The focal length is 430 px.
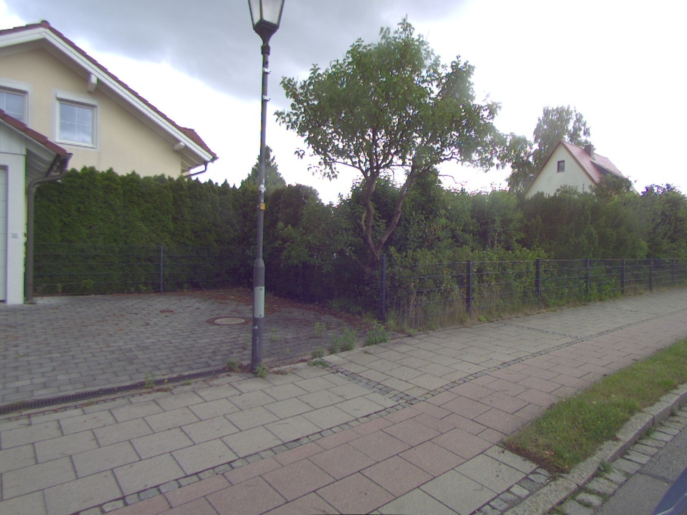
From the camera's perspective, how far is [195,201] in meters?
10.9

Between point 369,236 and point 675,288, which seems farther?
point 675,288

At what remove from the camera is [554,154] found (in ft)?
106

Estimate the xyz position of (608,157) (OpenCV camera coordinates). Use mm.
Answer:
(22988, -8320, 35937)

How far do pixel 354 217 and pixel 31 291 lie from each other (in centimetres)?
607

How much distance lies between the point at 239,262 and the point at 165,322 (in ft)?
15.3

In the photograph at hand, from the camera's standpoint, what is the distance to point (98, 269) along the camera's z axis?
9463mm

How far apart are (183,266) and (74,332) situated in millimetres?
4635

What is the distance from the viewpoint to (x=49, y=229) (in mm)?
8969

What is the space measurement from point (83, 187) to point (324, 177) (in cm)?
605

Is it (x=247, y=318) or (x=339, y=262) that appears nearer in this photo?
(x=247, y=318)

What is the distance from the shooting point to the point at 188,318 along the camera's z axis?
725cm

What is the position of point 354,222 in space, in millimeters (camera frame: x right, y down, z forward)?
(248, -722, 9056)

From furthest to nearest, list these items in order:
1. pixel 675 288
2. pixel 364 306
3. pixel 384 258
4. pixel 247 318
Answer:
pixel 675 288
pixel 384 258
pixel 364 306
pixel 247 318

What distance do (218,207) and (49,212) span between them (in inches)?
141

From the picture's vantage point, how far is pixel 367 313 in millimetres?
7453

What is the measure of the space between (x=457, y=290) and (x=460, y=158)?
235 centimetres

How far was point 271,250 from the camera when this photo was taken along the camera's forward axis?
10406 mm

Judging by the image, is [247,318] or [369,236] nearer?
[247,318]

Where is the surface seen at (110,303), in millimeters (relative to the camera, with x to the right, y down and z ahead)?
(-4332, 820, 8134)

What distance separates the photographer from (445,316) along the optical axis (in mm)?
7159

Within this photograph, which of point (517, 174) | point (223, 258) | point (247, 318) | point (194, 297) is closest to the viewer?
point (247, 318)

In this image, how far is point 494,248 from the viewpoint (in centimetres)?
1058
